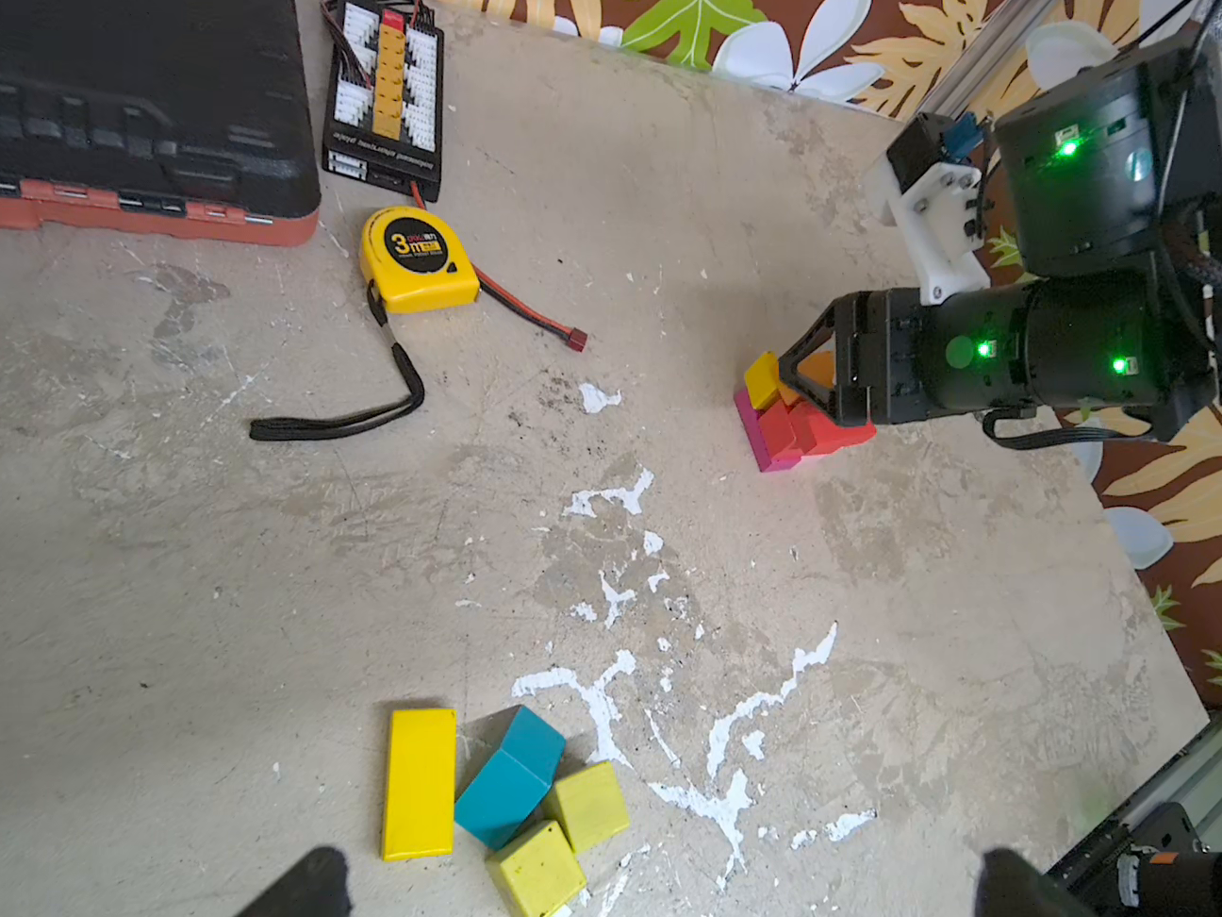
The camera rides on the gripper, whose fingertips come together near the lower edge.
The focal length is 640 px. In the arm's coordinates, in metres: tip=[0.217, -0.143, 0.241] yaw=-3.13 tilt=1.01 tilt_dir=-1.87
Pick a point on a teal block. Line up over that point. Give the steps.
Teal block: at (511, 779)
Going straight down, the gripper lands at: (422, 887)
Error right in the image ≈ 0.028 m
Error up in the image ≈ 0.041 m
Image right, in the arm's axes = (cos(yaw), sin(yaw)) = (cos(-3.13), sin(-3.13)) = (-1.000, -0.012)
Image up, in the arm's axes = (-sin(yaw), cos(yaw)) = (0.012, -1.000)
Move = error right * image right + error up * image up = 0.028 * (-1.000, -0.012) + 0.041 * (0.012, -1.000) = (-0.028, -0.041) m
Goal = tip + move = (0.217, -0.143) + (-0.028, -0.041) = (0.189, -0.184) m
Length of the move = sqrt((-0.028)^2 + (-0.041)^2) = 0.050 m
Lined up before moving (within 0.02 m)? 0.050 >= 0.02, so no
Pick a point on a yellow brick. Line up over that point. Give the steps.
Yellow brick: at (419, 798)
Going straight down, the gripper lands at: (422, 887)
Error right in the image ≈ -0.010 m
Error up in the image ≈ 0.032 m
Image right, in the arm's axes = (cos(yaw), sin(yaw)) = (cos(-3.13), sin(-3.13)) = (-1.000, -0.012)
Image up, in the arm's axes = (-sin(yaw), cos(yaw)) = (0.012, -1.000)
Move = error right * image right + error up * image up = -0.010 * (-1.000, -0.012) + 0.032 * (0.012, -1.000) = (0.010, -0.032) m
Goal = tip + move = (0.217, -0.143) + (0.010, -0.032) = (0.227, -0.175) m
Length of the move = sqrt(0.010^2 + (-0.032)^2) = 0.034 m
Lined up before moving (within 0.02 m)? 0.034 >= 0.02, so no
